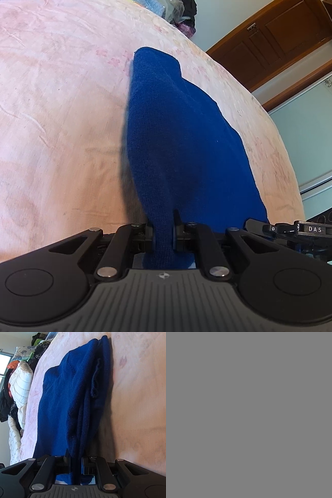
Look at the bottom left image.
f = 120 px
Can you tell how far the pink bedsheet at (158, 411) is from the camera?
104 mm
How distant is the pink bedsheet at (158, 411) from the spot at (81, 378)?
93 mm
Measured from the camera, is the spot at (87, 393) farther than the spot at (120, 467)? Answer yes or no.
yes
please estimate depth for the spot at (97, 414)
144 mm
I need to know which is nearer the camera, the spot at (65, 382) or the spot at (81, 378).
the spot at (81, 378)
Relative to the camera, is the spot at (155, 474) nearer than the spot at (110, 359)? Answer yes or no.
yes
